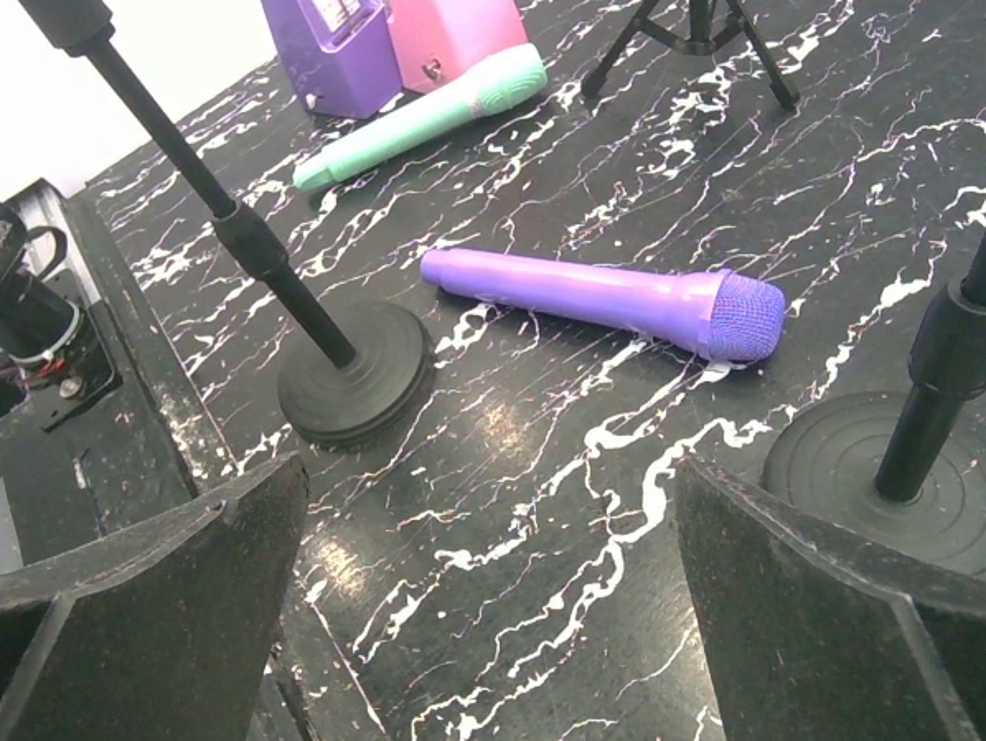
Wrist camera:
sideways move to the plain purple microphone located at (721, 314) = Right: 117 millimeters.
